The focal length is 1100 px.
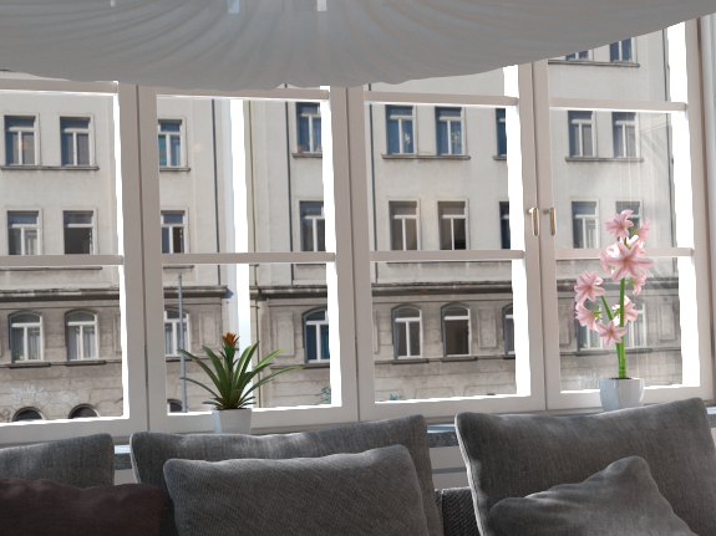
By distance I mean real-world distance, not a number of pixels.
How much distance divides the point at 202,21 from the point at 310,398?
52737 mm

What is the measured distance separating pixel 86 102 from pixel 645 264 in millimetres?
56206

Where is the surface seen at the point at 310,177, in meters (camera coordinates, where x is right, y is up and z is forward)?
(-2.35, 4.47, 54.49)

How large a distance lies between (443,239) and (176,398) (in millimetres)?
15929

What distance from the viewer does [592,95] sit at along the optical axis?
52678 millimetres

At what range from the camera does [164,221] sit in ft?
187

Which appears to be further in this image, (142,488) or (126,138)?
(126,138)

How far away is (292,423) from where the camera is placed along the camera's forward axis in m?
3.49

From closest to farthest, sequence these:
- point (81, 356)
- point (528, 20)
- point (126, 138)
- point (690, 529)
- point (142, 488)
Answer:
point (528, 20) → point (142, 488) → point (690, 529) → point (126, 138) → point (81, 356)

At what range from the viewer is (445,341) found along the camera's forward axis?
52.9m

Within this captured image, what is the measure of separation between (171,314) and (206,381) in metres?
3.94

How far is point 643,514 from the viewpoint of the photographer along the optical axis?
290 cm

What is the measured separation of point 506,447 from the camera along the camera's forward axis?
305 centimetres

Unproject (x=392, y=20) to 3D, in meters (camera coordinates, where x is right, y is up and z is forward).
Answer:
(0.04, 0.27, 1.23)

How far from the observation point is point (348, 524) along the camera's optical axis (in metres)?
2.66

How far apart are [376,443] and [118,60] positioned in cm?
184

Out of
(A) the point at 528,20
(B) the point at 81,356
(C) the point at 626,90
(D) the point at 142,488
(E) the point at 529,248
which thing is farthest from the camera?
(B) the point at 81,356

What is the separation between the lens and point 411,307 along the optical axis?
5337cm

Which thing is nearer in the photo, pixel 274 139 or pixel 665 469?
pixel 665 469

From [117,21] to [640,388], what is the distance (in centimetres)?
290

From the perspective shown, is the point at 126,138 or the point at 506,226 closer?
the point at 126,138

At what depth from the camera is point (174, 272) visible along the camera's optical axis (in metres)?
56.8

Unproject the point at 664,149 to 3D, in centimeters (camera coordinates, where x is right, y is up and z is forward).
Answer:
(1410, 543, 5191)
